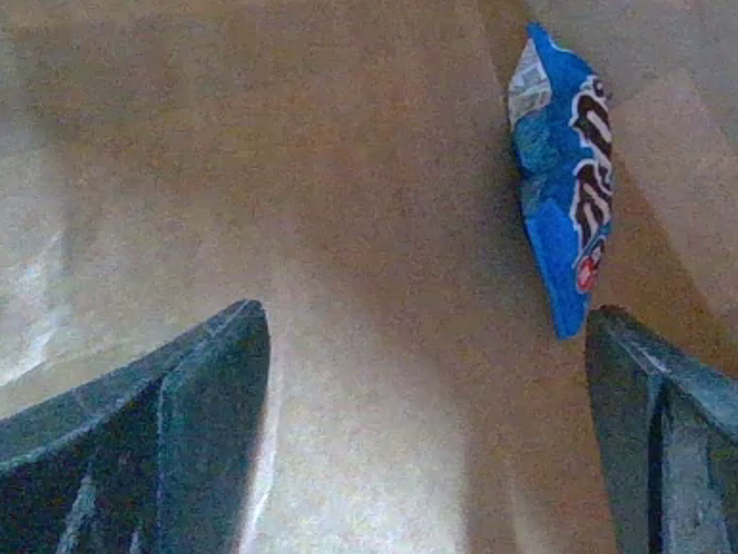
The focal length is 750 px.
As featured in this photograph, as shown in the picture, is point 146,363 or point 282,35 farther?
point 282,35

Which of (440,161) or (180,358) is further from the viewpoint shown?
(440,161)

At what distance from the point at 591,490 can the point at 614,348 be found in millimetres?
166

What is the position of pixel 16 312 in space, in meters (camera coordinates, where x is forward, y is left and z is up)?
(0.182, 0.080, -0.008)

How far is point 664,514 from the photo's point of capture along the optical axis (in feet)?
0.30

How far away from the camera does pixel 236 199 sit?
0.22 m

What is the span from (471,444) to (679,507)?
0.16 metres

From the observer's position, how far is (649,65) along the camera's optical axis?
0.34 m

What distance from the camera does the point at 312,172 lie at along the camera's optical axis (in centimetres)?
24.0

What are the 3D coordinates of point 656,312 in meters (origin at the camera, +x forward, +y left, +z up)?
(0.320, -0.126, -0.016)

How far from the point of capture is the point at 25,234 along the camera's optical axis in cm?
18.8

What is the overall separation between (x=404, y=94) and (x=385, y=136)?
0.072 ft

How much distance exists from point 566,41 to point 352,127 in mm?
155

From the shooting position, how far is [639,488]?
0.10 meters

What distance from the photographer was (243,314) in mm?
140

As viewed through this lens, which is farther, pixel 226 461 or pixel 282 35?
pixel 282 35

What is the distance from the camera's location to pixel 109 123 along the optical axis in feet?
0.68

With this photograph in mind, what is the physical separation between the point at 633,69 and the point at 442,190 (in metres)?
0.14

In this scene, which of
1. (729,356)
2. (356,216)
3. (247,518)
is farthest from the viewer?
(729,356)

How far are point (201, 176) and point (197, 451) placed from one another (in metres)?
0.12

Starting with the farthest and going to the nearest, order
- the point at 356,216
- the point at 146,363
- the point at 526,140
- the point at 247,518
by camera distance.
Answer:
the point at 526,140, the point at 356,216, the point at 247,518, the point at 146,363

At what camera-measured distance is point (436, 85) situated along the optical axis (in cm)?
28.4

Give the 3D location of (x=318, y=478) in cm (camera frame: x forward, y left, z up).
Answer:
(21.0, 1.3, -5.4)
